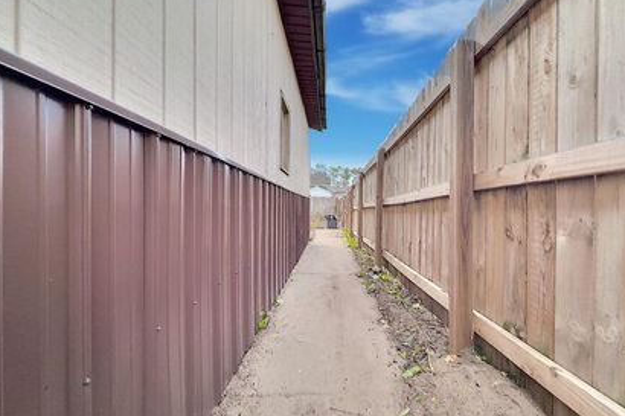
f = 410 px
[INFO] direct distance the weathered wood plank at <459, 197>–the vertical fence board at <621, 288> (m): 0.991
[INFO] the weathered wood plank at <459, 197> camera distance (m): 2.257
[INFO] spatial distance the point at <470, 86> to the point at <0, 293> (m): 2.206
[INFO] the vertical fence board at <621, 288> depth value (m): 1.356
[INFO] distance from camera to the point at <23, 384> (m): 1.021
[INFO] depth of the point at <0, 293> (m): 0.984
